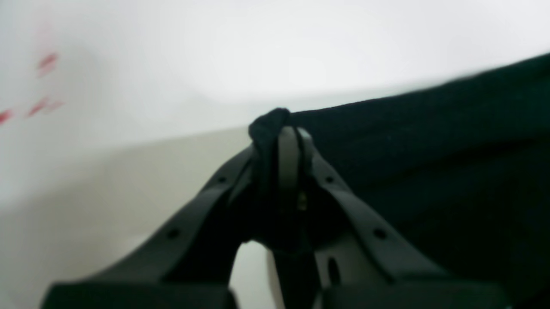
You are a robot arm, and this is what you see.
**The point at column 35, row 68 closer than the point at column 353, row 151? Return JSON.**
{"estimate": false}

**Is the point at column 172, row 61 out past 10 cm from the camera? Return JSON.**
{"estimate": true}

**From the camera, how far is the point at column 517, row 159? Measure in cm. Return JSON.**
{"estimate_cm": 16.1}

**Need depth of the point at column 110, row 50 from the camera. Measure in cm. Return JSON.**
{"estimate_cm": 18.2}

**Distance of the point at column 225, row 53 from the lens? Measure in cm. Return JSON.**
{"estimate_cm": 17.9}

**How far off is the point at column 392, row 61 from whoever took this picture? Measure in cm. Return JSON.**
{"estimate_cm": 17.7}

